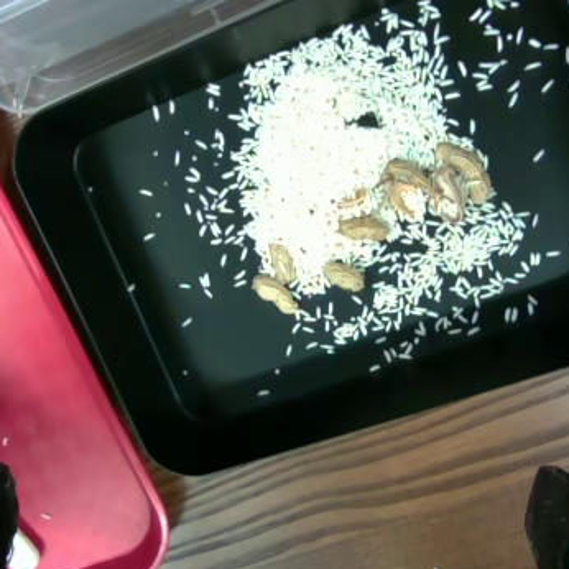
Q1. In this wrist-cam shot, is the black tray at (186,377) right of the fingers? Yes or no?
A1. no

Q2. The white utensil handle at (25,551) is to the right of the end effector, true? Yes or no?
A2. no

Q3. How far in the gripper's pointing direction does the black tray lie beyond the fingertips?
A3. Looks like 6.9in.

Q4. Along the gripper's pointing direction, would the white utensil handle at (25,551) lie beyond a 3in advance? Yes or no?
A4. yes

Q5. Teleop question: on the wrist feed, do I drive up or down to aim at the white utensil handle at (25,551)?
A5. Down from the camera's view.

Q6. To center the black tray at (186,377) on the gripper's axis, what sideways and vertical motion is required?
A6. The gripper should go 1.9in to the left and 3.6in down.

